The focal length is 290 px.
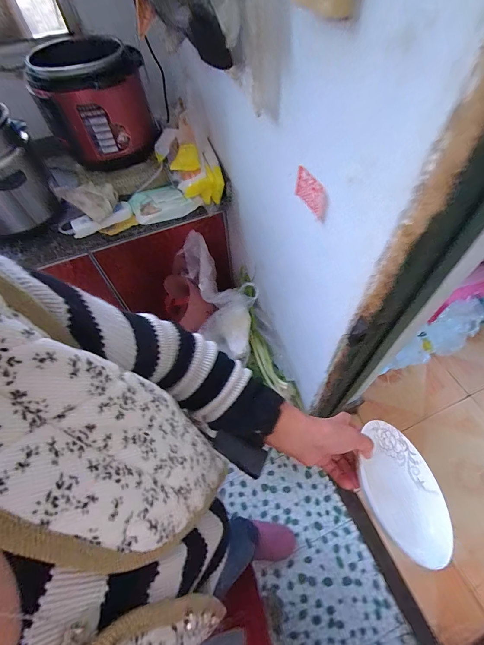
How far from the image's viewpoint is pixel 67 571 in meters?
0.168

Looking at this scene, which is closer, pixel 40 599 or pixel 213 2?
pixel 40 599

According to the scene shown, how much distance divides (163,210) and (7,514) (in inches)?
32.77

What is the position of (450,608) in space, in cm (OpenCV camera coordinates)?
(67.2, 92.6, 94.8)

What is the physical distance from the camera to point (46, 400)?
16.6 centimetres

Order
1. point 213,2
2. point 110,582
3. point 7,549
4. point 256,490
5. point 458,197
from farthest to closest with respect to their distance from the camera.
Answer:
point 256,490 > point 213,2 > point 458,197 > point 110,582 > point 7,549

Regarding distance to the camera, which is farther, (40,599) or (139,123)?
(139,123)

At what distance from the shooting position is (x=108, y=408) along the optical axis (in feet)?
0.624

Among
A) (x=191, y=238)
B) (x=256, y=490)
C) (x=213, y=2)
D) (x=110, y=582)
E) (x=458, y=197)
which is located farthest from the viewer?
(x=256, y=490)

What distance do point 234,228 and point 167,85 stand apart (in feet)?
1.525

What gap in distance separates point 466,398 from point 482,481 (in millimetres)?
328

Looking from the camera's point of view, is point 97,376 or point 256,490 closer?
point 97,376

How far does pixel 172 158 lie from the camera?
2.812ft

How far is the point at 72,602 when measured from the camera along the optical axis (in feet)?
0.554

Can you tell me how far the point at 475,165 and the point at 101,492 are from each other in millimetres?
385

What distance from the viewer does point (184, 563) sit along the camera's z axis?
25.2 centimetres

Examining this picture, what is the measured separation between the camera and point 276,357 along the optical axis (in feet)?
3.190

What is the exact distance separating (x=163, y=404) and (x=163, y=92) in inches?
42.83

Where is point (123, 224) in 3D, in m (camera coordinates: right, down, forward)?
(-0.342, -0.285, 0.850)

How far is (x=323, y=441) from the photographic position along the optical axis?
37.2 centimetres

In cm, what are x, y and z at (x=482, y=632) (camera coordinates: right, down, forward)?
(75.5, 97.6, 92.2)

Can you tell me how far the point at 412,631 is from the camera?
939 mm

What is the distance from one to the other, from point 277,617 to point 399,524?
0.915 meters
